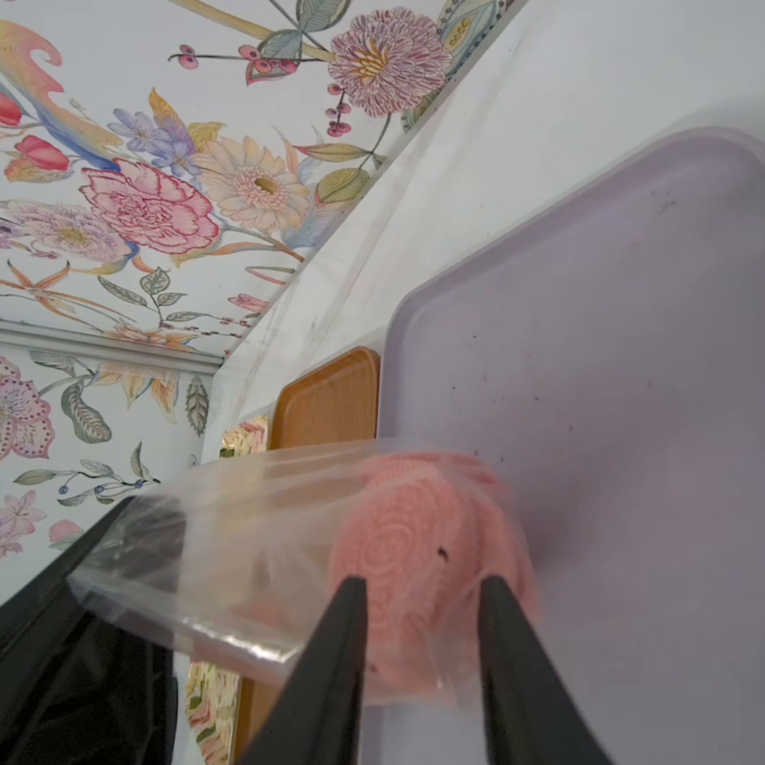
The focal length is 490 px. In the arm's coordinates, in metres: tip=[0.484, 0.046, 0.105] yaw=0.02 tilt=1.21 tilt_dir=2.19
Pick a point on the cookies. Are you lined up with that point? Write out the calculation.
Cookies: pixel (406, 559)
Spot straight below the gripper: (437, 611)
Gap right in the image ≈ -0.006 m
Gap up in the image ≈ 0.009 m
Image right, in the arm's axes = (cos(yaw), sin(yaw)) = (cos(0.02), sin(0.02)) = (1.000, 0.020)
Image up, in the arm's axes = (-sin(yaw), cos(yaw)) = (-0.020, 1.000)
Move = gap right × image right + gap up × image up = -0.006 × (1.000, 0.020) + 0.009 × (-0.020, 1.000) = (-0.006, 0.009) m
Goal = tip + move = (0.484, 0.046) + (-0.006, 0.009) = (0.478, 0.055) m
Length of the move = √((-0.006)² + 0.009²) = 0.011 m
Lined up (within 0.02 m)? 0.011 < 0.02, so yes
